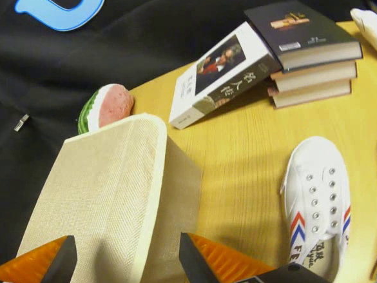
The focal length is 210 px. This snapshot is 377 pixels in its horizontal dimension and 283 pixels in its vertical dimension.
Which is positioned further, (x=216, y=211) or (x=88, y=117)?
(x=88, y=117)

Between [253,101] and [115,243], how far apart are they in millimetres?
387

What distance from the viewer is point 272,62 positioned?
0.299 m

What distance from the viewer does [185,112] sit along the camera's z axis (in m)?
0.440

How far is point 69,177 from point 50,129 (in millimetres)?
951

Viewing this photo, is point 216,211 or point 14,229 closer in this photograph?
point 216,211

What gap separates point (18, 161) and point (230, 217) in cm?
105.4

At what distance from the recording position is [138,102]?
712mm

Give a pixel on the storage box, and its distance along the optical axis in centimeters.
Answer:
(123, 195), 19.9 centimeters

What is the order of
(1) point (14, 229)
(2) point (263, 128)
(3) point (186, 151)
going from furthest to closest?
(1) point (14, 229), (3) point (186, 151), (2) point (263, 128)

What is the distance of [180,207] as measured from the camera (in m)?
0.275

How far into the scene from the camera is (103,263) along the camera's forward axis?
0.150m

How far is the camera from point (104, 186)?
0.715ft

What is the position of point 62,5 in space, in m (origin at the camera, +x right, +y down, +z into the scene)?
(-0.396, -0.587, 0.510)

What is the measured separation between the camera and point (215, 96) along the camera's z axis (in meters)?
0.387

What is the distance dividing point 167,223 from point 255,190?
153 millimetres

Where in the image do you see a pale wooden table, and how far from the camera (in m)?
(245, 152), 0.366 m

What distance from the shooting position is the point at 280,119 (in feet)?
1.202

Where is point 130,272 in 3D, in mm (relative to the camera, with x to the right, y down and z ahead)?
(-40, 124, 139)
